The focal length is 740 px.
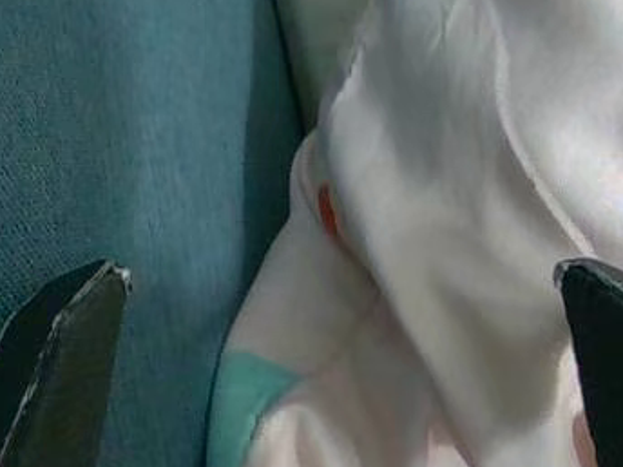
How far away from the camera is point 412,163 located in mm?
151

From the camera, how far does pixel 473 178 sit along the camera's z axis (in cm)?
13.7

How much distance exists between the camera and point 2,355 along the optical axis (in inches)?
3.23

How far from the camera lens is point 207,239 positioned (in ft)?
0.585

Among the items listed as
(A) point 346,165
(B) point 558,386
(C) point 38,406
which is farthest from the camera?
(A) point 346,165

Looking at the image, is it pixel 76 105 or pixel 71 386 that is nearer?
pixel 71 386

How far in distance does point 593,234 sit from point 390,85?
56mm

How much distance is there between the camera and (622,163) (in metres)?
0.123

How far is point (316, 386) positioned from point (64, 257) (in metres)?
0.072

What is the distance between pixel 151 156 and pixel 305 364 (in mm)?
59

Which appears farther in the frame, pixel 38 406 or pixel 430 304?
pixel 430 304

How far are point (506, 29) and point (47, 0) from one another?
0.261 ft

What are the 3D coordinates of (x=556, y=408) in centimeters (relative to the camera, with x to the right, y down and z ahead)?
(3.9, 2.8, 11.7)

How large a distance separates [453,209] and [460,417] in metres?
0.038

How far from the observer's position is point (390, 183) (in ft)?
0.505

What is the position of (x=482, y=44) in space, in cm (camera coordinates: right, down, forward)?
(3.2, -3.5, 13.6)

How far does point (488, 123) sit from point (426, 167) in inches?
0.70

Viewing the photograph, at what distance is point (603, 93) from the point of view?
12.1 centimetres

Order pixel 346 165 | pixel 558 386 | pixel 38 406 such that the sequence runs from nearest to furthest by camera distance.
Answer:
pixel 38 406
pixel 558 386
pixel 346 165

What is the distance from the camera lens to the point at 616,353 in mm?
94

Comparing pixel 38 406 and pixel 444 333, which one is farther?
pixel 444 333

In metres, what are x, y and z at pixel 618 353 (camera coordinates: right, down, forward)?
(0.039, 0.015, 0.094)

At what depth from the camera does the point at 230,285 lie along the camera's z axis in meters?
0.190
